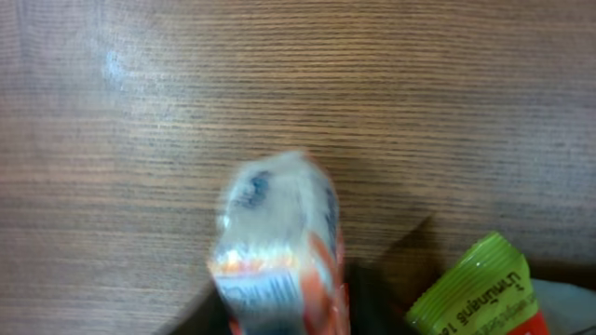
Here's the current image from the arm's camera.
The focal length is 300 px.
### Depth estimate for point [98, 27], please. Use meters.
Roughly 0.135 m.

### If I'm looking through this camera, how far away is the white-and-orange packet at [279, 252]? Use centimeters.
Roughly 6.8 cm.

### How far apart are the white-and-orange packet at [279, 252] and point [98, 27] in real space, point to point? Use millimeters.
Roughly 137 mm.

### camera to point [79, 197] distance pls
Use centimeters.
Roughly 14.9 cm.

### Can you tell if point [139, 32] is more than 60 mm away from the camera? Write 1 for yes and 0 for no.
1

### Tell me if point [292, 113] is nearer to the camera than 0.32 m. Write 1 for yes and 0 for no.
1

